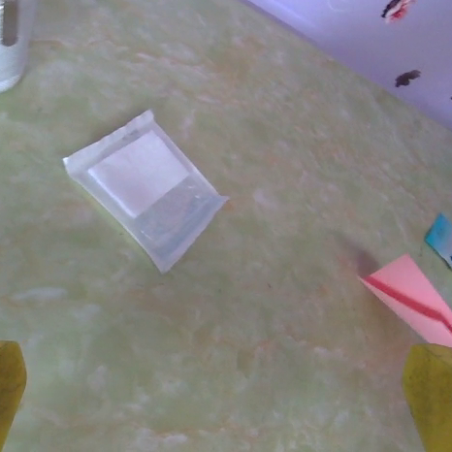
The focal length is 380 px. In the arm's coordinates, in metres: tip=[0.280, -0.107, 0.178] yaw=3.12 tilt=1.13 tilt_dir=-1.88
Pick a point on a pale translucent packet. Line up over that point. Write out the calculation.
Pale translucent packet: at (136, 173)
Going straight down, the gripper lands at: (63, 396)
Offset right in the picture: about 0.021 m
Offset up in the picture: about 0.160 m
Picture right, in the arm's axes = (cos(yaw), sin(yaw)) = (cos(3.12), sin(3.12)) = (-1.000, 0.022)
Picture up, in the arm's axes = (-sin(yaw), cos(yaw)) = (-0.022, -1.000)
Move = offset right * picture right + offset up * picture up = 0.021 * (-1.000, 0.022) + 0.160 * (-0.022, -1.000) = (-0.025, -0.160) m
Target = tip + move = (0.280, -0.107) + (-0.025, -0.160) = (0.255, -0.267) m
Distance to move = sqrt((-0.025)^2 + (-0.160)^2) = 0.162 m
Lined up before the move (within 0.02 m)? 0.162 >= 0.02, so no
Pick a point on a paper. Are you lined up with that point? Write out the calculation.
Paper: at (401, 286)
Going straight down, the gripper lands at: (63, 396)
Offset right in the picture: about 0.276 m
Offset up in the picture: about 0.108 m
Picture right, in the arm's axes = (cos(yaw), sin(yaw)) = (cos(3.12), sin(3.12)) = (-1.000, 0.022)
Picture up, in the arm's axes = (-sin(yaw), cos(yaw)) = (-0.022, -1.000)
Move = offset right * picture right + offset up * picture up = 0.276 * (-1.000, 0.022) + 0.108 * (-0.022, -1.000) = (-0.278, -0.102) m
Target = tip + move = (0.280, -0.107) + (-0.278, -0.102) = (0.002, -0.209) m
Distance to move = sqrt((-0.278)^2 + (-0.102)^2) = 0.296 m
Lined up (within 0.02 m)? 0.296 >= 0.02, so no
